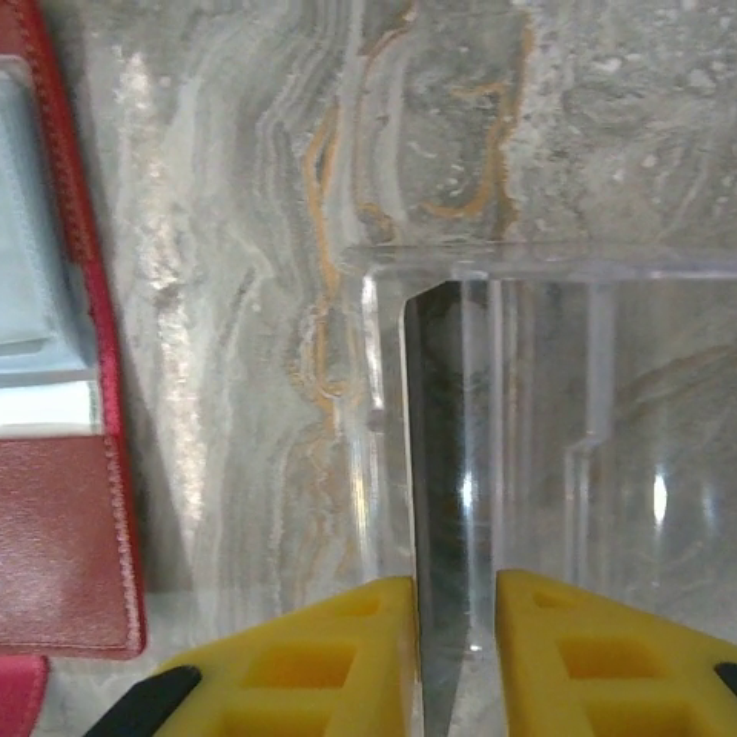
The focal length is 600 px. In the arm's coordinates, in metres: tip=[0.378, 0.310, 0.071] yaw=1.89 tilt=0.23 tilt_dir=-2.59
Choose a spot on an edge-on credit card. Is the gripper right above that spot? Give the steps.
Edge-on credit card: pixel (438, 461)
Spot straight below the gripper: (463, 475)
Error right in the picture ≈ -0.005 m
Error up in the picture ≈ 0.004 m
Picture right, in the arm's axes = (cos(yaw), sin(yaw)) = (cos(1.89), sin(1.89)) = (-0.314, 0.949)
Picture up, in the arm's axes = (-sin(yaw), cos(yaw)) = (-0.949, -0.314)
Move = error right × picture right + error up × picture up = -0.005 × (-0.314, 0.949) + 0.004 × (-0.949, -0.314) = (-0.002, -0.006) m
Target = tip + move = (0.378, 0.310) + (-0.002, -0.006) = (0.376, 0.304) m
Length of the move = √((-0.002)² + (-0.006)²) = 0.006 m
Lined up (within 0.02 m)? 0.006 < 0.02, so yes
